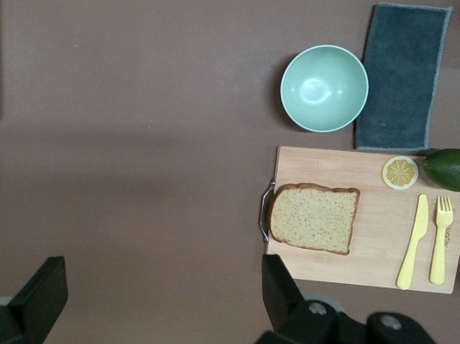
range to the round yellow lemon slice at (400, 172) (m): 0.556
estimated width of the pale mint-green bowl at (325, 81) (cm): 13.3
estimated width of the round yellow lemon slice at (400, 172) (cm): 5.9
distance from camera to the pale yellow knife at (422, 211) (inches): 22.2
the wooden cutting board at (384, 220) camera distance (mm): 571
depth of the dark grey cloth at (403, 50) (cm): 54.0
